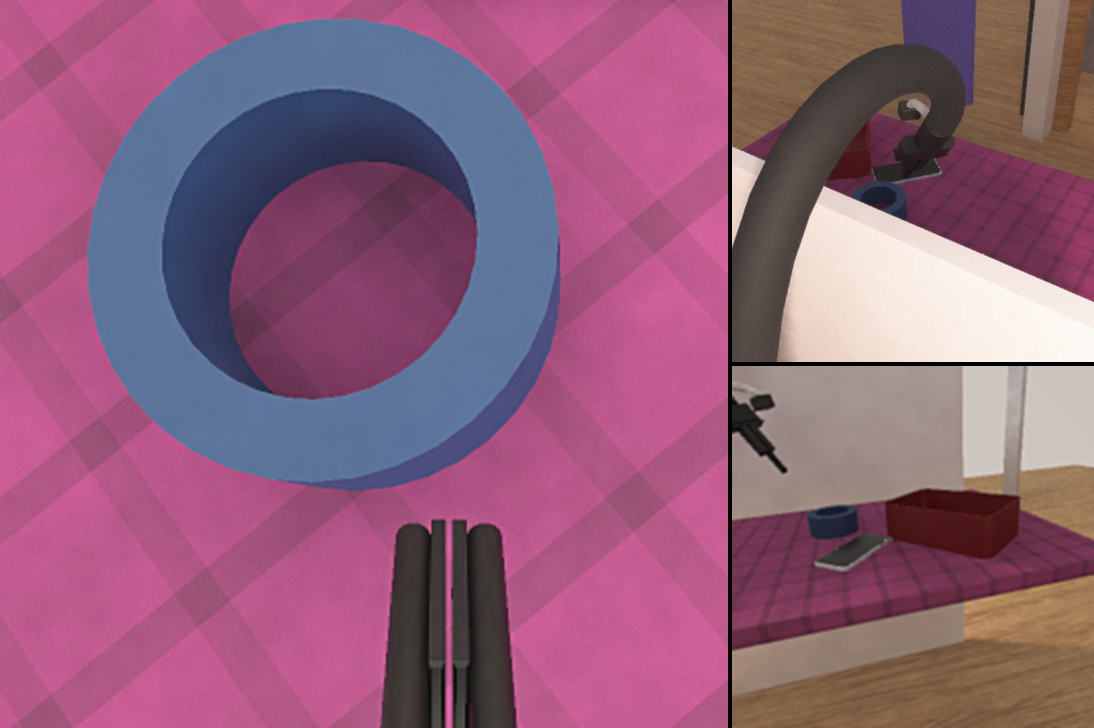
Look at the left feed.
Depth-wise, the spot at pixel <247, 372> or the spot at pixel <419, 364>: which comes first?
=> The spot at pixel <419, 364>
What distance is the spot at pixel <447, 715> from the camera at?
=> 10.0 inches
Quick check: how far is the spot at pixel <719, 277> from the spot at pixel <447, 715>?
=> 5.4 inches
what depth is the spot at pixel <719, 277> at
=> 10.2 inches
